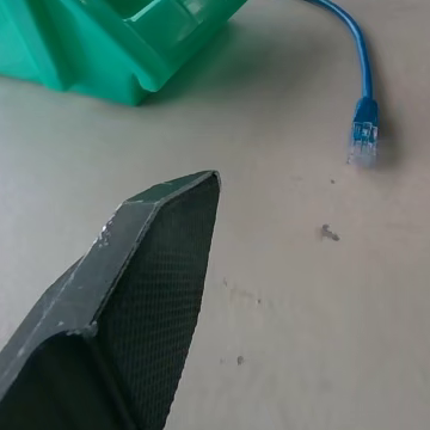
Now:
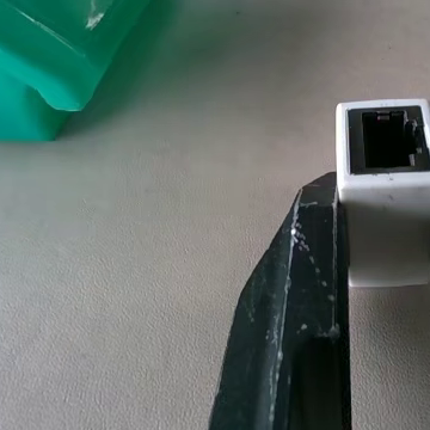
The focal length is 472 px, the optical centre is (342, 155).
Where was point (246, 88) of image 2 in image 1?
[255, 100]
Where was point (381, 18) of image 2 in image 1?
[356, 74]
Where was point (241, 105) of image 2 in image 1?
[248, 110]
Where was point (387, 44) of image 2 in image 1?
[351, 91]
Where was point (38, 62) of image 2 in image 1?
[141, 63]
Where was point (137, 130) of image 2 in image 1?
[185, 111]
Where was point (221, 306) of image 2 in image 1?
hidden
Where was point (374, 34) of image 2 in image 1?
[346, 83]
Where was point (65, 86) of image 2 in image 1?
[151, 78]
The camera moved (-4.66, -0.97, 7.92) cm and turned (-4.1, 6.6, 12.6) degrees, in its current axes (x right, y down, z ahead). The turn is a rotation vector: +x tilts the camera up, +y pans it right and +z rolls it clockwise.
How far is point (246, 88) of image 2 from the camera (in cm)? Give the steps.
Same point in image 1: (255, 100)
Lens distortion: small
Corrected for the turn = (255, 100) rotated by (4.1, -6.6, -12.6) degrees = (182, 91)
Disparity in x = 182 − 246 = -64 px
Pixels from centre = 182 − 342 = -160 px
Depth = (focal length × move right − pixels from centre × move ahead) ÷ disparity = (472 × (-4.66) − (-160) × 7.92) ÷ (-64) = (-2199.52 − (-1267.2)) ÷ (-64) = -932.32 ÷ (-64) = 14.6 cm
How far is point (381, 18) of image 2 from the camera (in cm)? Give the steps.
Same point in image 1: (356, 74)
Lens distortion: small
Corrected for the turn = (356, 74) rotated by (4.1, -6.6, -12.6) degrees = (280, 43)
Disparity in x = 280 − 381 = -101 px
Pixels from centre = 280 − 342 = -62 px
Depth = (focal length × move right − pixels from centre × move ahead) ÷ disparity = (472 × (-4.66) − (-62) × 7.92) ÷ (-101) = (-2199.52 − (-491.04)) ÷ (-101) = -1708.48 ÷ (-101) = 16.9 cm
